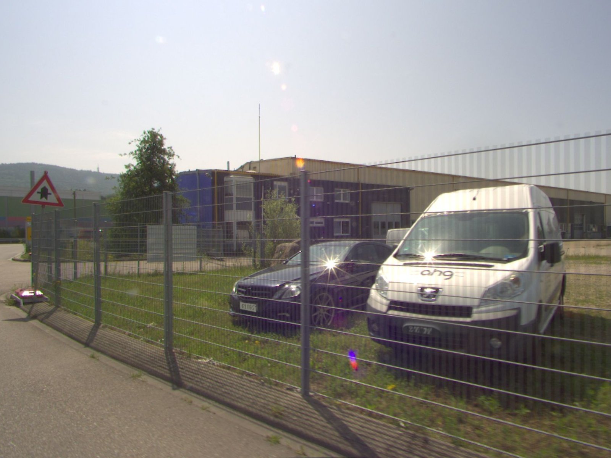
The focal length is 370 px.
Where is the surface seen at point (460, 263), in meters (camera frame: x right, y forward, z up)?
(1.76, 4.17, -0.38)

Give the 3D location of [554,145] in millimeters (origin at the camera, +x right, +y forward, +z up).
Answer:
(1591, 2338, 510)

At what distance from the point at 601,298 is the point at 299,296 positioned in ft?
24.9

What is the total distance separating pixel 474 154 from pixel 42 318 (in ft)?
26.7

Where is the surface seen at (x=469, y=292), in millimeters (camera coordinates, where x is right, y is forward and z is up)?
(1631, 3652, -610)

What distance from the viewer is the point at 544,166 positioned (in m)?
2.33

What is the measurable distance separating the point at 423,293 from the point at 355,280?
1.16 meters

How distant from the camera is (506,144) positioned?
7.92 feet

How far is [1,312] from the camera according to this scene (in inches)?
318

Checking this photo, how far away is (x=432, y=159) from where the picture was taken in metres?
2.79

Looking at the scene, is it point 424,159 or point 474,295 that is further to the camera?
point 474,295

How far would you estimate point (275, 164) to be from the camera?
37.6m

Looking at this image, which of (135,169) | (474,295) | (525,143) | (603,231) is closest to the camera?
(525,143)

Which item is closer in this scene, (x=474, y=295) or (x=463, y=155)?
(x=463, y=155)

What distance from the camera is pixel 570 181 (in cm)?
220

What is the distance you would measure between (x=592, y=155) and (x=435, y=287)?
6.72 ft

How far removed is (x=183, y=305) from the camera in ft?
25.8

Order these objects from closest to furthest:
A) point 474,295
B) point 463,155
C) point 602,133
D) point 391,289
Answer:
1. point 602,133
2. point 463,155
3. point 474,295
4. point 391,289

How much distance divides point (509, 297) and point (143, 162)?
3174 cm

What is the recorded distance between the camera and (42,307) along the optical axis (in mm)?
8300

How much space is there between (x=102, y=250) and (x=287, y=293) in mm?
3433

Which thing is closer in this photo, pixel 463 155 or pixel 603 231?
pixel 463 155

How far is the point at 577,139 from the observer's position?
2202 millimetres
